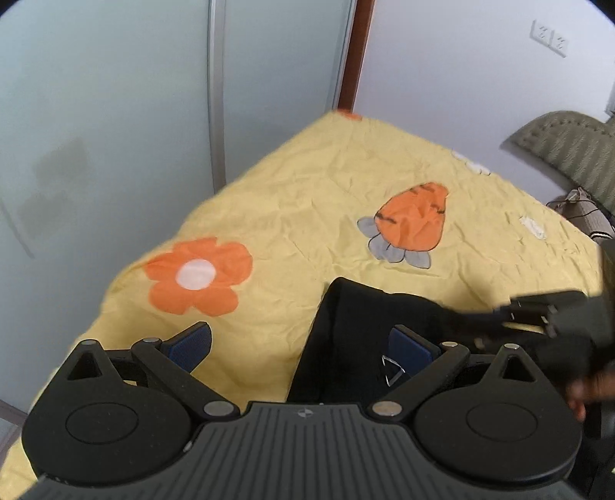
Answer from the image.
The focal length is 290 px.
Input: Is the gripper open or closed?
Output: The gripper is open.
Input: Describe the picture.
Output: A gripper is over a bed with a yellow sheet printed with orange flowers, where a dark piece of cloth lies and another dark gripper or hand reaches in from the right.
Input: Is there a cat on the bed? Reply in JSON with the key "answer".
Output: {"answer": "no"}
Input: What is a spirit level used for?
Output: A spirit level is used to check whether a surface is perfectly horizontal or vertical.
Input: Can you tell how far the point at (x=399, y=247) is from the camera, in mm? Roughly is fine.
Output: 331 mm
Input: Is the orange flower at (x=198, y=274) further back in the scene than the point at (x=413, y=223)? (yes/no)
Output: no
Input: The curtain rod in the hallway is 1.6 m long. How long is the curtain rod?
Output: The curtain rod is 1.6 m long.
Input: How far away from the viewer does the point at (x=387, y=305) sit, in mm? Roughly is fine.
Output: 265 mm
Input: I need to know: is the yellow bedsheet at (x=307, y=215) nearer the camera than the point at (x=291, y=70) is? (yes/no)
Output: yes
